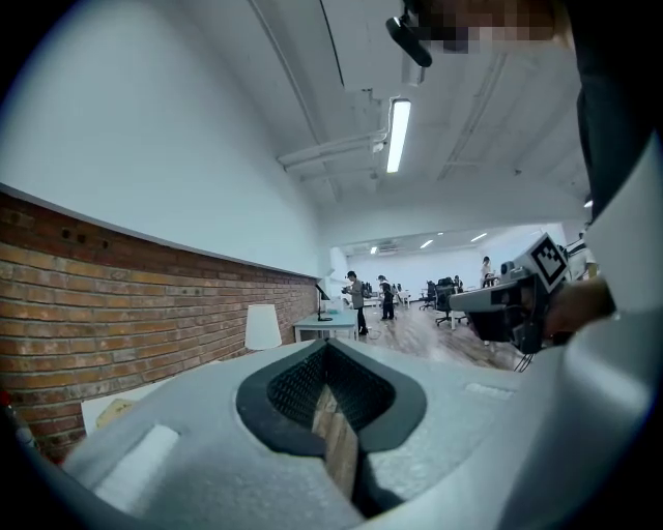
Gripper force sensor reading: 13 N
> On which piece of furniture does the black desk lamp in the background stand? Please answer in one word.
Table
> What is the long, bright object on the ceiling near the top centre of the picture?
A fluorescent light fixture
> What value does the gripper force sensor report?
The gripper force sensor reports a value of 13 N.
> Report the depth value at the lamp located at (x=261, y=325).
I'd estimate 58 cm.
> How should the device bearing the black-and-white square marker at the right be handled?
It should be held by its body, taking care not to cover or scratch the marker.
